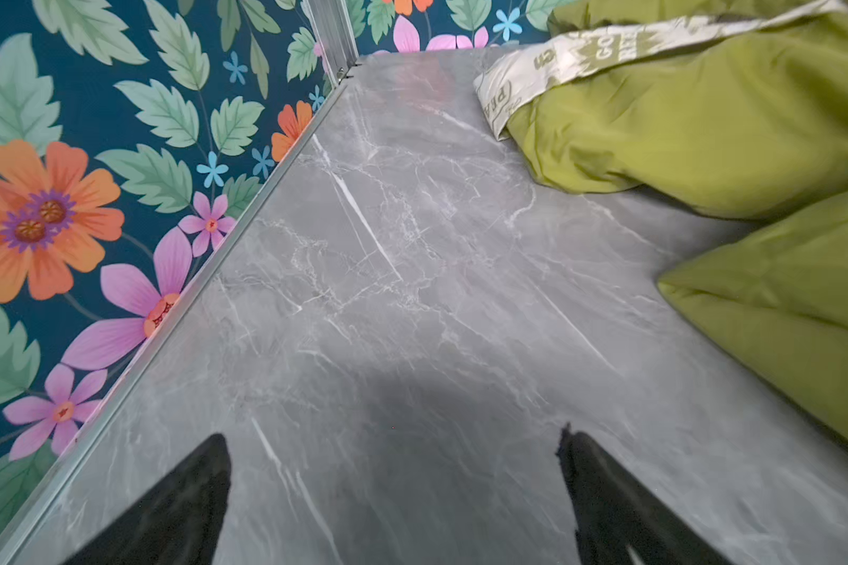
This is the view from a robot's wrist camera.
axial distance tip to the olive-green garment near [737, 121] - 128 mm.
gripper lateral delta to the olive-green garment near [737, 121] - 176 mm right.
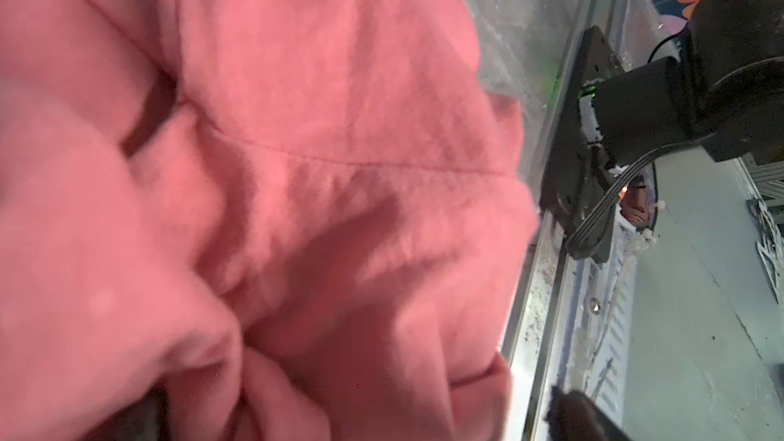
axial distance tip to the cloth near [308, 101] - 36 mm.
gripper lateral delta to the cloth near [308, 101] - 13 mm left.
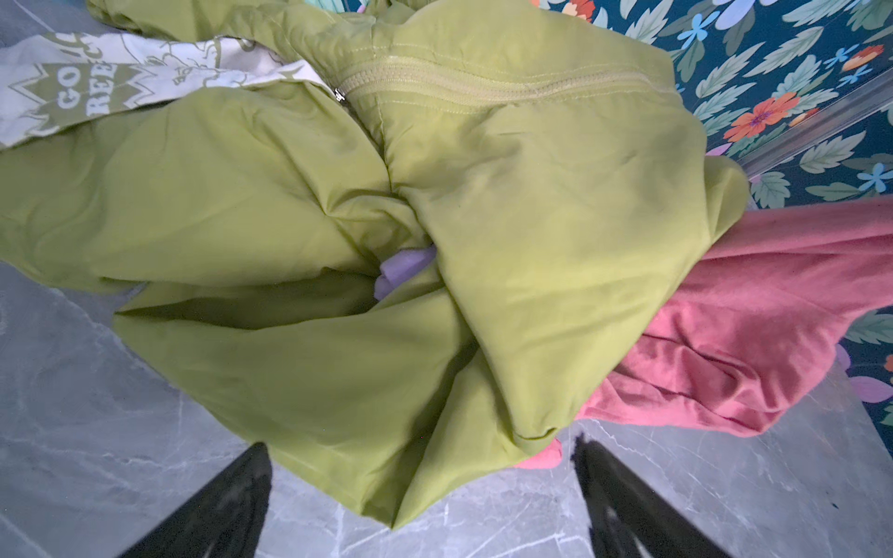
axial distance tip to the cloth near [748, 328] - 89 mm.
gripper lateral delta to the cloth near [748, 328] - 191 mm right.
